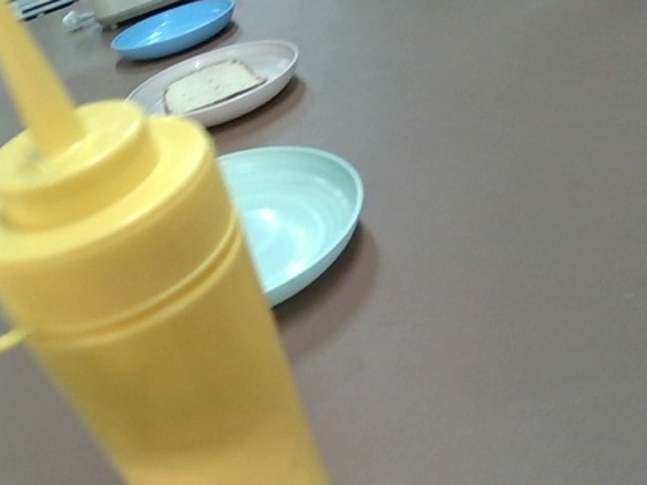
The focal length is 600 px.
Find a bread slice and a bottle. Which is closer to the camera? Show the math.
Bread slice: pixel (213, 83), depth ≈ 65.7 cm
Bottle: pixel (101, 232), depth ≈ 11.5 cm
Depths: 11.5 < 65.7
Closer: bottle
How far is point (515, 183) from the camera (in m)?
0.381
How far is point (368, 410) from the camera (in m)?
0.274
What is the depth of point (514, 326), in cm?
28.9
